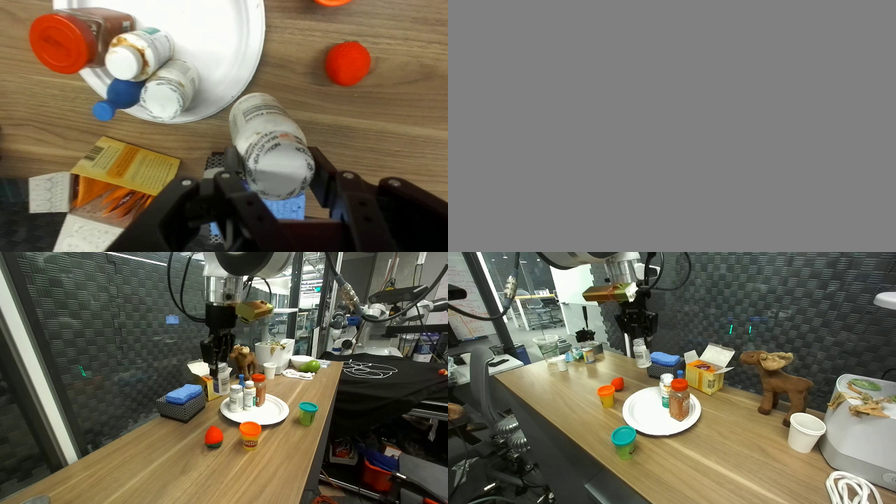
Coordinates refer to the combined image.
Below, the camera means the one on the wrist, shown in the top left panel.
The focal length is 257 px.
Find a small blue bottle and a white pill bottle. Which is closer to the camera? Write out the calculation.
Small blue bottle: at (122, 93), depth ~ 23.2 cm
White pill bottle: at (264, 117), depth ~ 16.3 cm
Depths: 16.3 < 23.2
Closer to the camera: white pill bottle
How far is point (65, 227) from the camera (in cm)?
30.9
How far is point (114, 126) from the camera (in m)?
0.345
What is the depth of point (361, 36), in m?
0.279
